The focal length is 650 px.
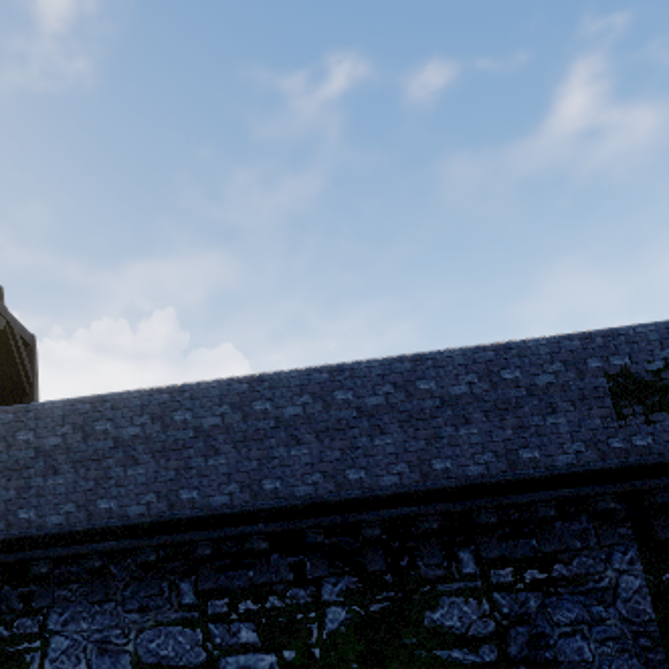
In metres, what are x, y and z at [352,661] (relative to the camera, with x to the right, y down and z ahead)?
(0.33, 5.62, 10.48)

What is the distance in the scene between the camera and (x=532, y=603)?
11103 mm

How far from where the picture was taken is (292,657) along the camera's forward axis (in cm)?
1044

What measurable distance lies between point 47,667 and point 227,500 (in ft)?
14.5

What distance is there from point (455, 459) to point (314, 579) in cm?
326

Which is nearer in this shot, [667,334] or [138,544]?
[138,544]

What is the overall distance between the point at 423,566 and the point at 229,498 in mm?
3638

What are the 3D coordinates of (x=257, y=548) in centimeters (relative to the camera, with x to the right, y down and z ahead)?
(-135, 378, 1085)

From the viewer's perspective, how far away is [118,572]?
10.8 meters

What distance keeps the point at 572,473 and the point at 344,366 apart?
433cm

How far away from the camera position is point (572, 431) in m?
11.9

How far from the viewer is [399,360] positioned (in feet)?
40.4

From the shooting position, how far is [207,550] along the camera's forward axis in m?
10.8

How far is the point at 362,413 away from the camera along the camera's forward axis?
11863 millimetres

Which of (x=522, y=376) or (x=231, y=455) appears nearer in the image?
(x=231, y=455)

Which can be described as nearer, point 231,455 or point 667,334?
point 231,455

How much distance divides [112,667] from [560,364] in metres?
9.68

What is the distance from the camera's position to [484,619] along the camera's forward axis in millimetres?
10934

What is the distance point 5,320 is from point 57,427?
452 cm

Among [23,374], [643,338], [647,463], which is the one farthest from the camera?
[23,374]

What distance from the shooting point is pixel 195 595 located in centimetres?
1077

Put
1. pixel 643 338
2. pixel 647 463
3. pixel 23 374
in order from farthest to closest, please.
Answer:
1. pixel 23 374
2. pixel 643 338
3. pixel 647 463

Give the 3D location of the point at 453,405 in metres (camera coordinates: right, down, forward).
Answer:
(2.07, 1.35, 12.02)
